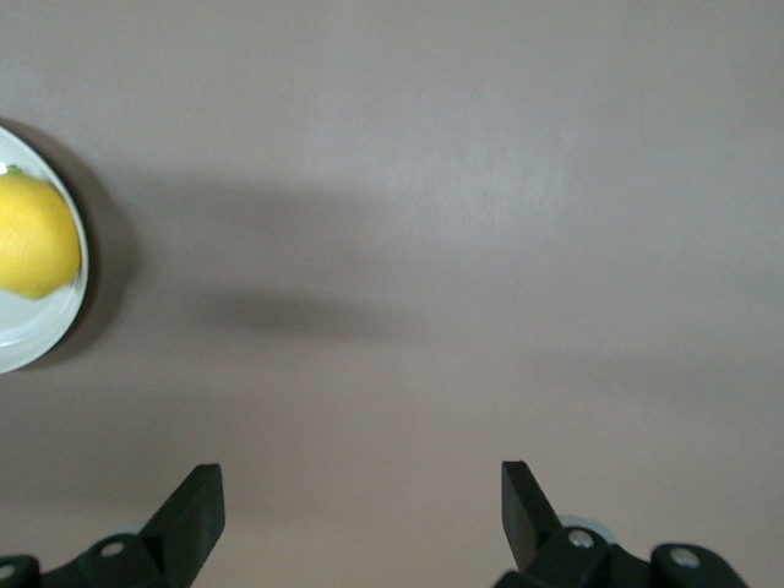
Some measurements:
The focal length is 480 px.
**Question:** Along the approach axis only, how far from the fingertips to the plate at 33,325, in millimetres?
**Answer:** 202

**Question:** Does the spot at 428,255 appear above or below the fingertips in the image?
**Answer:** above

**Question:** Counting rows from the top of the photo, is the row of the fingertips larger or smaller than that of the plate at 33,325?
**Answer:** larger

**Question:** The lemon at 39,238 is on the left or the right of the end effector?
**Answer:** left

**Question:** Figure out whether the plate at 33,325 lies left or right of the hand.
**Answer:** left

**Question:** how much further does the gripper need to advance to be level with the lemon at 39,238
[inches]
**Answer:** 6.7

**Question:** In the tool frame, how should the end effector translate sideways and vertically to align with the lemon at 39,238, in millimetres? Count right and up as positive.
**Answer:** -230, 80

